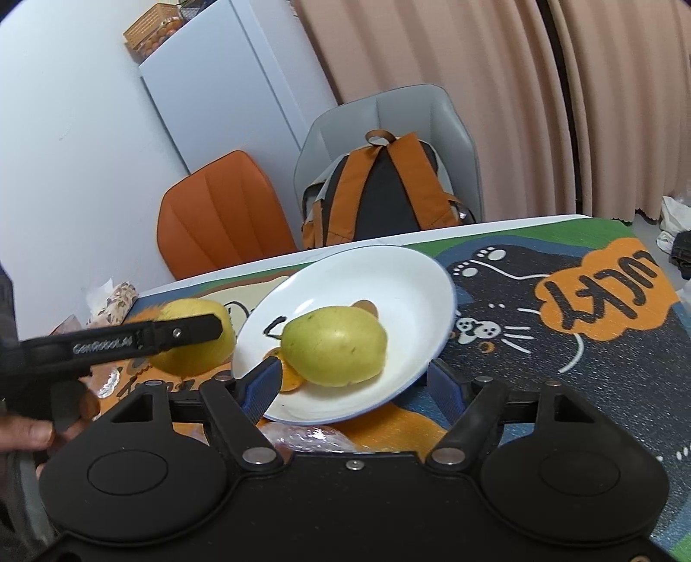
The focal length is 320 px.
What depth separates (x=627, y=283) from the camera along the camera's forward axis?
8.53 inches

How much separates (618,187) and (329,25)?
150.1 cm

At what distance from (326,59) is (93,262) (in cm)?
118.6

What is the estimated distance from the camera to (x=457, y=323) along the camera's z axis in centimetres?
26.8

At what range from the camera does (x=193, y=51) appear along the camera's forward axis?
2.551ft

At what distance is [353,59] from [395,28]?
229 mm

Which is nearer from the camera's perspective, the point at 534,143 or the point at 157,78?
the point at 157,78

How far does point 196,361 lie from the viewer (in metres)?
0.196

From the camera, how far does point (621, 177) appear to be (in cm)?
105.9

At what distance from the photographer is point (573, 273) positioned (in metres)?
0.256

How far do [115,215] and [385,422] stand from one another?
3.483 feet

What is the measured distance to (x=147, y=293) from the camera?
2.137 ft

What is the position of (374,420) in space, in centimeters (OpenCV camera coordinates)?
(1.4, 10.0, 22.4)

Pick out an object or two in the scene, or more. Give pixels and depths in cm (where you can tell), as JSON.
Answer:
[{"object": "green pear", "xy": [335, 345], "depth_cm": 22.2}, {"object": "yellow pear", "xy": [194, 349], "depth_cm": 19.1}, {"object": "plate", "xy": [432, 277], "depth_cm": 27.3}, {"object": "orange", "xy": [288, 380]}]

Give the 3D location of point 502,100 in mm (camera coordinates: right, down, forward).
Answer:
(608, -762, 1072)

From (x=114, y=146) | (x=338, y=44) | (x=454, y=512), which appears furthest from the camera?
(x=338, y=44)

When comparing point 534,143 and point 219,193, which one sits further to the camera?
point 534,143

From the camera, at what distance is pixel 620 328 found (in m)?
0.191
